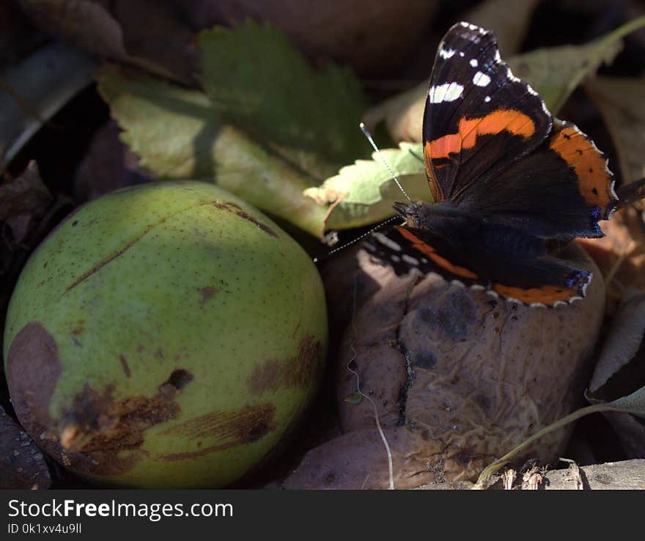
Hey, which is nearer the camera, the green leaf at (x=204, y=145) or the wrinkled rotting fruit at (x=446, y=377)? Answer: the wrinkled rotting fruit
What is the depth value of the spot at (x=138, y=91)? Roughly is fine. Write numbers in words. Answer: twenty-three centimetres
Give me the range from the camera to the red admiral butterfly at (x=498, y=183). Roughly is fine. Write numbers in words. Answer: twenty centimetres
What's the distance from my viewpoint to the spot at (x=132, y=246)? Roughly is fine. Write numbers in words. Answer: eighteen centimetres
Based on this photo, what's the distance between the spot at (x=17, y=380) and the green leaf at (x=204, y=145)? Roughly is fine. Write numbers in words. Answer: seven centimetres
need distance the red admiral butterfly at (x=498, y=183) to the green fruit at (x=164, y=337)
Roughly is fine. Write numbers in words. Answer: seven centimetres
